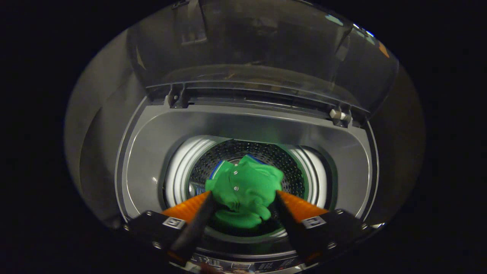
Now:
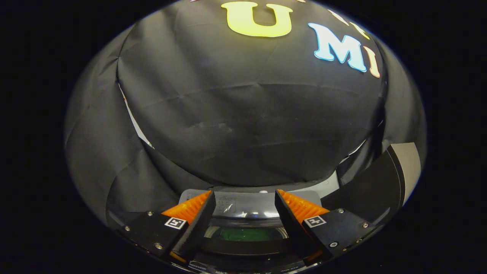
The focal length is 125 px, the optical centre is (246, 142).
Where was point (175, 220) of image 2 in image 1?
on the gripper
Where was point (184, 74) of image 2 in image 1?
out of view
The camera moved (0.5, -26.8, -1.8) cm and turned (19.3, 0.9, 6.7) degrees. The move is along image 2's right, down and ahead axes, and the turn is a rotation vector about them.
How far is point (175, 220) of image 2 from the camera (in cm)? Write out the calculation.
In image 1: it moves with the camera, so can't triangulate
Estimated depth ≈ 6.6 cm
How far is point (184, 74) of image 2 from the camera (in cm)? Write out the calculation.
In image 1: out of view, so can't triangulate
Estimated depth ≈ 26.9 cm
